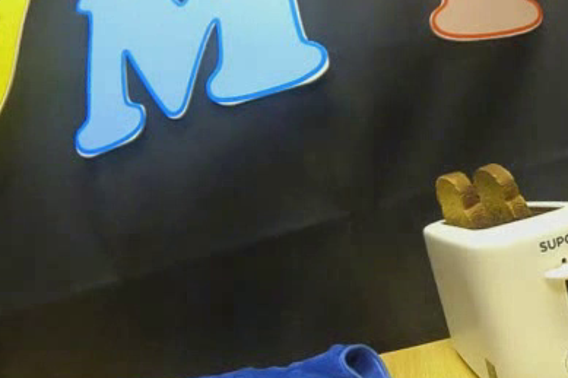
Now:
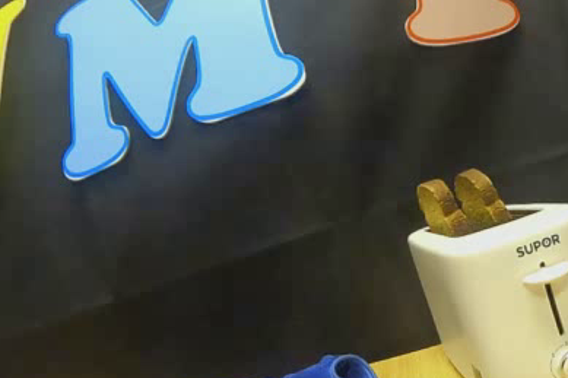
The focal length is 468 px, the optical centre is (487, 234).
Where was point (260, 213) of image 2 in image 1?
[274, 200]
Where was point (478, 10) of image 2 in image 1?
[502, 8]
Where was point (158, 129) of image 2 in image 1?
[175, 109]
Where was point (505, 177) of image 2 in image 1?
[522, 174]
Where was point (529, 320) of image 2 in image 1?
[547, 315]
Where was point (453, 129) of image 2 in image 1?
[471, 124]
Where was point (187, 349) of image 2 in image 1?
[191, 334]
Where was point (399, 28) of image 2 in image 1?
[423, 21]
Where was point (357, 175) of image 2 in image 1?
[374, 166]
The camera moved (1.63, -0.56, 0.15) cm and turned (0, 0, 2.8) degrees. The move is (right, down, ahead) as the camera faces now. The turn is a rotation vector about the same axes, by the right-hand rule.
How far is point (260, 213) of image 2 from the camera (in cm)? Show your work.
In image 1: (274, 200)
Lens distortion: too large to triangulate
Depth ≈ 49.6 cm
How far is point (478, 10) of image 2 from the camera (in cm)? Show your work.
In image 1: (502, 8)
Lens distortion: too large to triangulate
Depth ≈ 56.7 cm
